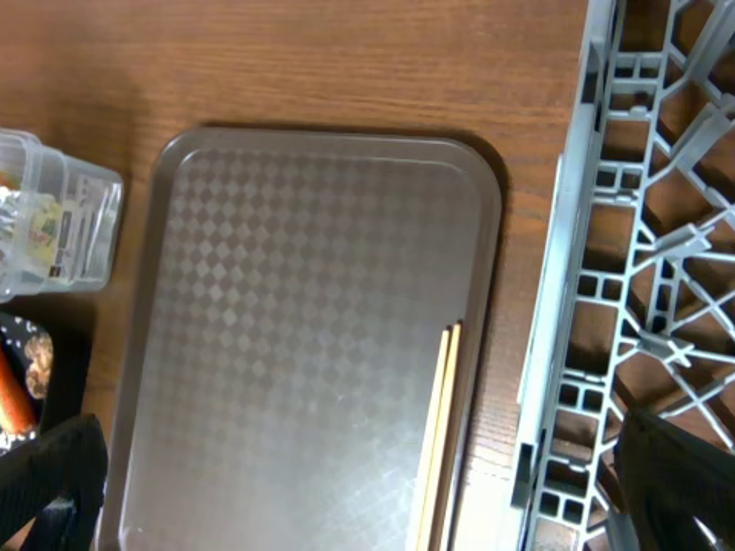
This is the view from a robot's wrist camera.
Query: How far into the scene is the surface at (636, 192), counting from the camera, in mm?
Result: About 291 mm
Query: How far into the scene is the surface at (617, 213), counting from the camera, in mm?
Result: About 303 mm
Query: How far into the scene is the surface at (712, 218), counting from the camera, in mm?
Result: About 275 mm
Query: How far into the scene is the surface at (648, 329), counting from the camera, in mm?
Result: About 286 mm
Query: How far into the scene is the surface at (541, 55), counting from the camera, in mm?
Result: About 331 mm
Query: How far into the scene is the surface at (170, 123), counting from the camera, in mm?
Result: About 446 mm
